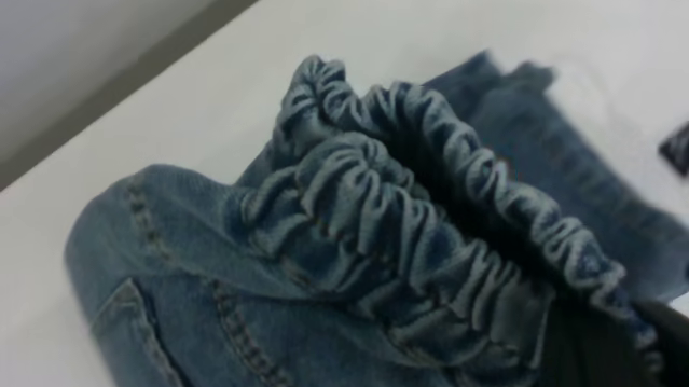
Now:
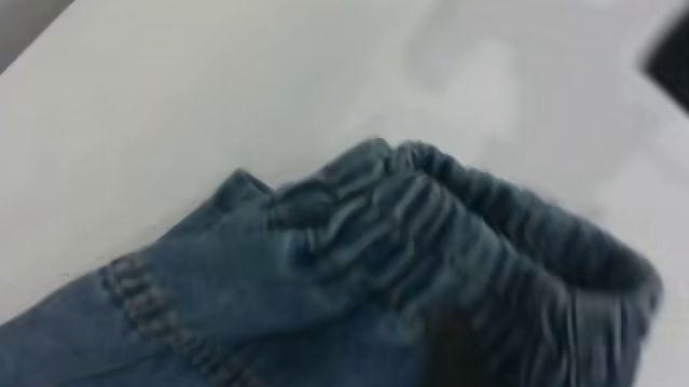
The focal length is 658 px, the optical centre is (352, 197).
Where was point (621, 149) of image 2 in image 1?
out of view
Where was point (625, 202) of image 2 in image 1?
out of view
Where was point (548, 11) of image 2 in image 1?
out of view
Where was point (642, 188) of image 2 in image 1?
out of view
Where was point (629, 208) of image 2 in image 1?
out of view
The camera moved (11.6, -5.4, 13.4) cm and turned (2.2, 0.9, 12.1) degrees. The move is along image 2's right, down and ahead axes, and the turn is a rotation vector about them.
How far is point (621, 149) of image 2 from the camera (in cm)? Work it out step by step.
Match in image 1: out of view, so can't triangulate
Depth by eye ≈ 41.9 cm
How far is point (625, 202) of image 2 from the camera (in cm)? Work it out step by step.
Match in image 1: out of view, so can't triangulate
Depth by eye ≈ 40.3 cm
